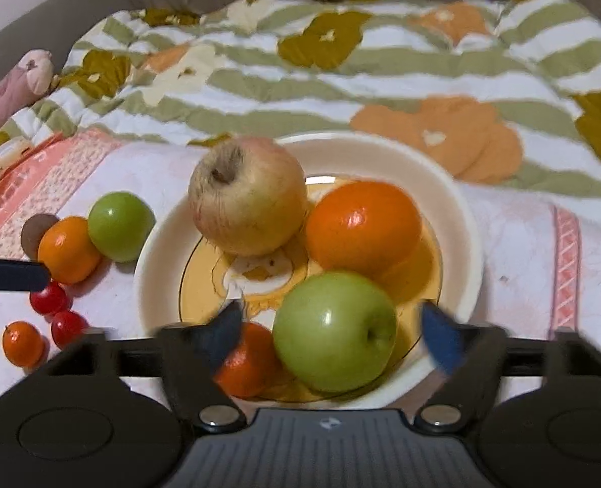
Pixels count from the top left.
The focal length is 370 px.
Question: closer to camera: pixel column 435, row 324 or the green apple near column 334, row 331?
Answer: pixel column 435, row 324

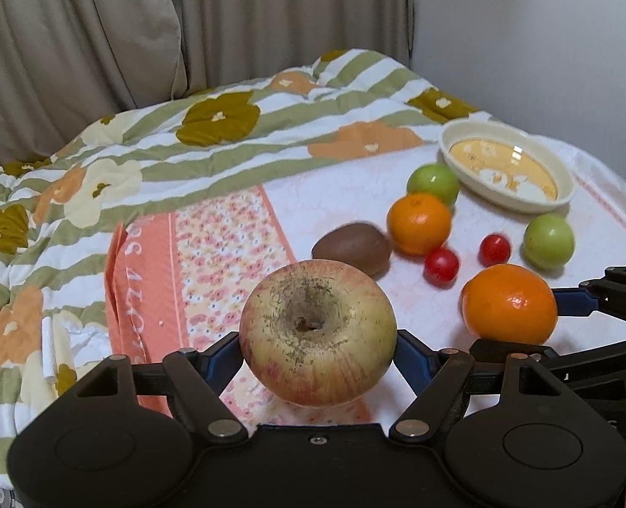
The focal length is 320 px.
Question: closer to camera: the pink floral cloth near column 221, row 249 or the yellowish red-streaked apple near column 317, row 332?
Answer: yellowish red-streaked apple

